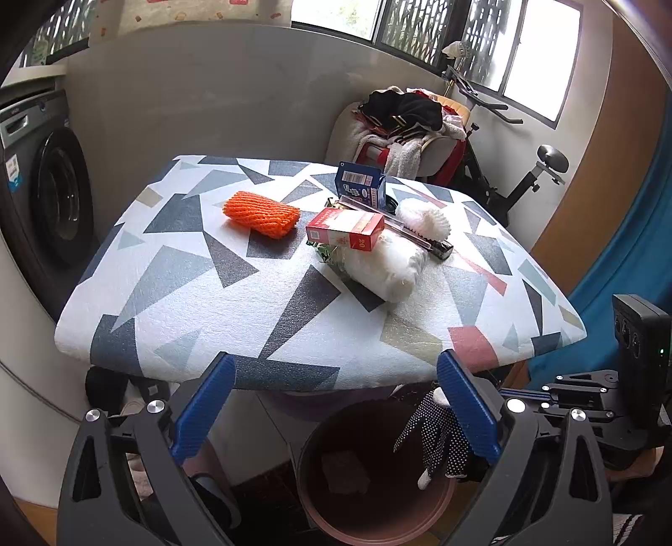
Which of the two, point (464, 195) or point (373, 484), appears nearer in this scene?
point (373, 484)

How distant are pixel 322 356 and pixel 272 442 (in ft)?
1.651

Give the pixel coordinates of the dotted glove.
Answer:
(437, 437)

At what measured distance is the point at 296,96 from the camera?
103.2 centimetres

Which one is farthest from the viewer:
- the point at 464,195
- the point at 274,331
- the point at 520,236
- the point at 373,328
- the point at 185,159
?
the point at 520,236

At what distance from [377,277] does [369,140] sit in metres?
1.070

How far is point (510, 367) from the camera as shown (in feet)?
2.902

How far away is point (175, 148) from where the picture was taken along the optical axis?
880mm

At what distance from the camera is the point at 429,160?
1.065 metres

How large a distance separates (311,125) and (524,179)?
1.213 m

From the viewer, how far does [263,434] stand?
1.948ft

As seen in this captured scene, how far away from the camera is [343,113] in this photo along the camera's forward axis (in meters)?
1.185

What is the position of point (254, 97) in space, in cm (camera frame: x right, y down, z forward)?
(-36.4, -83.2, 92.9)

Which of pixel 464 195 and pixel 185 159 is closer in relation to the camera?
pixel 185 159

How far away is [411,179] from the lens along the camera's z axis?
104.1 centimetres

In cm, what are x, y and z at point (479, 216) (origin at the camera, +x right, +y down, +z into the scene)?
(41.5, -17.9, 64.0)

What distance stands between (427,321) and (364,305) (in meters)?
0.089

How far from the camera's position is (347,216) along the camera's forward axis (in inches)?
12.98
